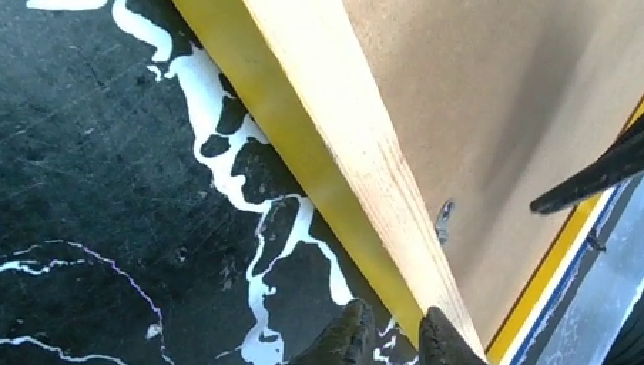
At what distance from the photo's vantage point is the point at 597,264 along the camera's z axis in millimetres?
454

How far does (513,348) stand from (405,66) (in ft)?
0.590

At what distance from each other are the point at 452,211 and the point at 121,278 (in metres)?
0.108

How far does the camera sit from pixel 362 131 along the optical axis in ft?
0.382

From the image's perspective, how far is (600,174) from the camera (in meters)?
0.168

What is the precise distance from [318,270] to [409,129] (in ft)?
0.140

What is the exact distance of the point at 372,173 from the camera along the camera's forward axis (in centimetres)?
12.5

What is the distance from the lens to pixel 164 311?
0.124 m

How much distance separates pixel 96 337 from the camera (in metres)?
0.113

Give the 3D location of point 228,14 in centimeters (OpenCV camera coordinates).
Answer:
(-1.3, -2.3, 9.2)

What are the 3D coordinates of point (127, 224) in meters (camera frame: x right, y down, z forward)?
(-0.033, 0.007, 0.110)

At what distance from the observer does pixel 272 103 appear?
0.357 ft

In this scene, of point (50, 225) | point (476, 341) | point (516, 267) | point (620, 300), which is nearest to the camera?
point (50, 225)

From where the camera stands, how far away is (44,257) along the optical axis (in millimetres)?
100

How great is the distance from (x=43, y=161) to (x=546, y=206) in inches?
5.47

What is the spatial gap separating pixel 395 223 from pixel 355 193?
2.0cm

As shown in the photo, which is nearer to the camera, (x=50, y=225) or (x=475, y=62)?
(x=50, y=225)

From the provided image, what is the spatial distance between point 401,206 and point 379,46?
1.37 inches

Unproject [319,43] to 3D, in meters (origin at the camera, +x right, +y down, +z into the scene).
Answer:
(0.000, -0.021, 0.098)

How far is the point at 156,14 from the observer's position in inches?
3.93

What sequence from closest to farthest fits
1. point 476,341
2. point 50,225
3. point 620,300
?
point 50,225 → point 476,341 → point 620,300

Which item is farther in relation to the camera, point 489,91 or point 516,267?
point 516,267
